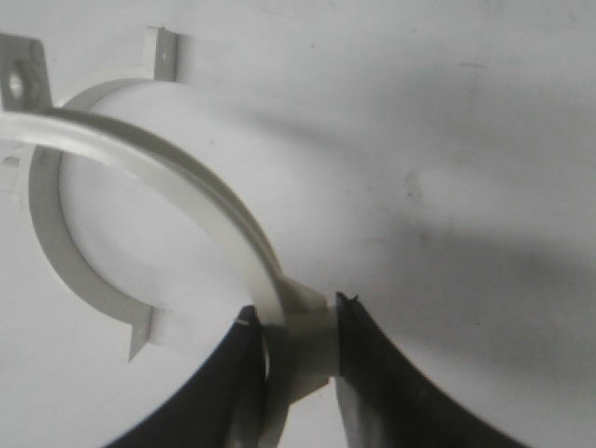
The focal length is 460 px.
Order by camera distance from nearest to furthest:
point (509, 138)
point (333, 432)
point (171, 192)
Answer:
1. point (171, 192)
2. point (509, 138)
3. point (333, 432)

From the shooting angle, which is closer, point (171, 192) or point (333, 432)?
point (171, 192)

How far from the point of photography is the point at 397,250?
211mm

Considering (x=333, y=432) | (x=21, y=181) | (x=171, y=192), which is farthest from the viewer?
(x=333, y=432)

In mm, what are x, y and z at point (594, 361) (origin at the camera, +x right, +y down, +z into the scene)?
(132, 61, 209)

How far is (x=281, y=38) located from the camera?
0.20 metres

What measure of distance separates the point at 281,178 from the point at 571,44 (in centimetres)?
13.0

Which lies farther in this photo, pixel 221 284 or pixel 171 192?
pixel 221 284

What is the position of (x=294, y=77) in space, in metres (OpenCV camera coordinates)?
(-0.001, -0.065, 0.202)

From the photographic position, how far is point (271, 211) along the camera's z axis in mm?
216

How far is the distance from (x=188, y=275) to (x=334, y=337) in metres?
0.14

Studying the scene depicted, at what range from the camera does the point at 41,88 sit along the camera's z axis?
0.10 meters

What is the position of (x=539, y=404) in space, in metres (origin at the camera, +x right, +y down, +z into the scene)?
(0.112, 0.083, 0.217)

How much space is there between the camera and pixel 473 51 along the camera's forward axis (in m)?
0.19

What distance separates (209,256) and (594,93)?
0.595 ft

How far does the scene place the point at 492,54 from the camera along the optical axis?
0.618 feet

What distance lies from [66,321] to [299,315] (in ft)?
0.61

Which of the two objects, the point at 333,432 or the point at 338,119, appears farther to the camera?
the point at 333,432

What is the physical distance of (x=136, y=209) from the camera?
228 mm

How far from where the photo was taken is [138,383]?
25.0 centimetres

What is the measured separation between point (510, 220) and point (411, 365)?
141 millimetres

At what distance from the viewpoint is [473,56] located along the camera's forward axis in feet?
0.62

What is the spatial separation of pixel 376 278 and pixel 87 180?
5.86 inches
